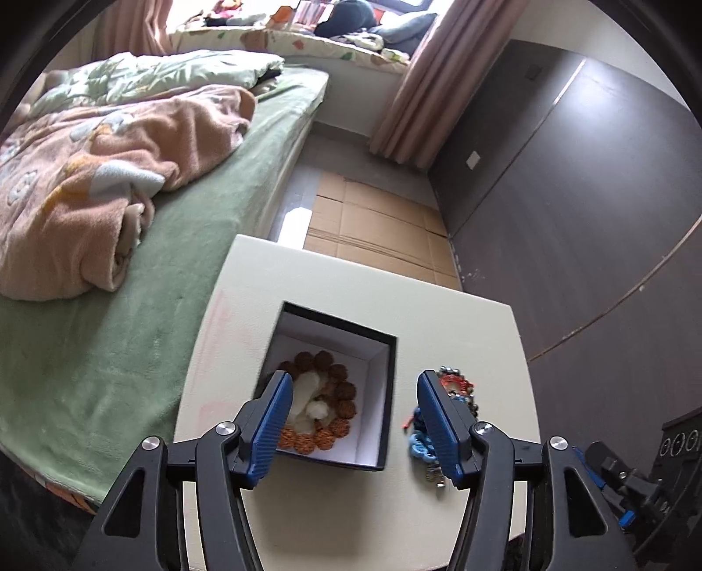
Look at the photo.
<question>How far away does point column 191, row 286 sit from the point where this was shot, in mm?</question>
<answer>250</answer>
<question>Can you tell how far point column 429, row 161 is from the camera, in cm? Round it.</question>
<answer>151</answer>
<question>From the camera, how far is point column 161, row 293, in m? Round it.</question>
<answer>0.23</answer>
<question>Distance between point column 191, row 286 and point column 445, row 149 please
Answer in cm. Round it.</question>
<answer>170</answer>
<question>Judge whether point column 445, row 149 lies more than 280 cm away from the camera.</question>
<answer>No.</answer>
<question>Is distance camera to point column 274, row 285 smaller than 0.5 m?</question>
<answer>Yes.</answer>
